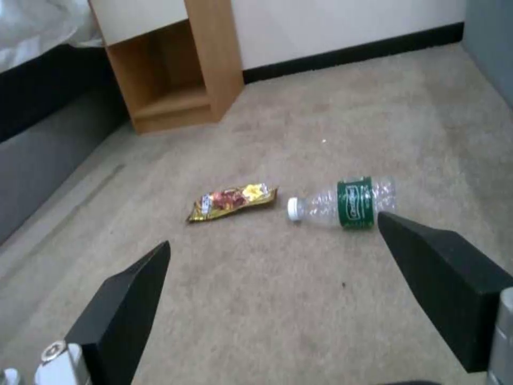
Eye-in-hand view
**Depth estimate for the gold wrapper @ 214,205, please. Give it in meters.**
0.577

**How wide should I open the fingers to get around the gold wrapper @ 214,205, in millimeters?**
47

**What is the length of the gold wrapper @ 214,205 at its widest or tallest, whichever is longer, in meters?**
0.185

